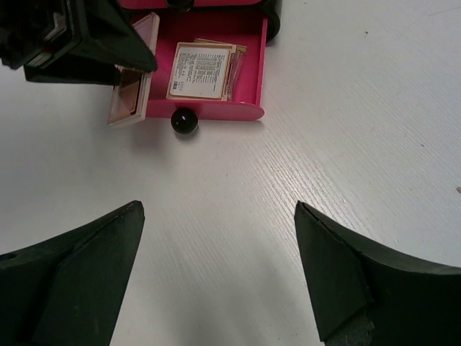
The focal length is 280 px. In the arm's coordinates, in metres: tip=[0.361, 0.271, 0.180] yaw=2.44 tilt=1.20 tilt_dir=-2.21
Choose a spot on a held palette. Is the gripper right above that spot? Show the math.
Held palette: pixel (129, 98)
Where the gripper would land: (246, 237)
Gap right in the image ≈ -0.096 m
Gap up in the image ≈ 0.113 m
Image right, in the arm's axes = (cos(yaw), sin(yaw)) = (cos(2.44), sin(2.44)) = (-0.764, 0.645)
Image up, in the arm's axes = (-sin(yaw), cos(yaw)) = (-0.645, -0.764)
Move = gap right × image right + gap up × image up = -0.096 × (-0.764, 0.645) + 0.113 × (-0.645, -0.764) = (0.000, -0.148) m
Goal = tip + move = (0.361, 0.271) + (0.000, -0.148) = (0.361, 0.123) m
Length of the move = √(0.000² + (-0.148)²) = 0.148 m
Lined up (within 0.02 m)? 0.148 ≥ 0.02, so no
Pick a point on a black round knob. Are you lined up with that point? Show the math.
Black round knob: pixel (184, 121)
Where the gripper would land: (246, 237)
Gap right in the image ≈ -0.066 m
Gap up in the image ≈ 0.123 m
Image right, in the arm's axes = (cos(yaw), sin(yaw)) = (cos(2.44), sin(2.44)) = (-0.764, 0.645)
Image up, in the arm's axes = (-sin(yaw), cos(yaw)) = (-0.645, -0.764)
Move = gap right × image right + gap up × image up = -0.066 × (-0.764, 0.645) + 0.123 × (-0.645, -0.764) = (-0.029, -0.137) m
Goal = tip + move = (0.361, 0.271) + (-0.029, -0.137) = (0.332, 0.134) m
Length of the move = √((-0.029)² + (-0.137)²) = 0.140 m
Lined up (within 0.02 m)? 0.140 ≥ 0.02, so no
